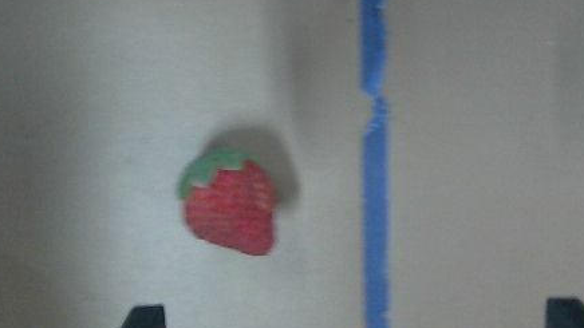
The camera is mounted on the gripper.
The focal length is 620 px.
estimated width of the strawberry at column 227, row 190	3.0 centimetres
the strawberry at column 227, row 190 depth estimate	19.9 centimetres
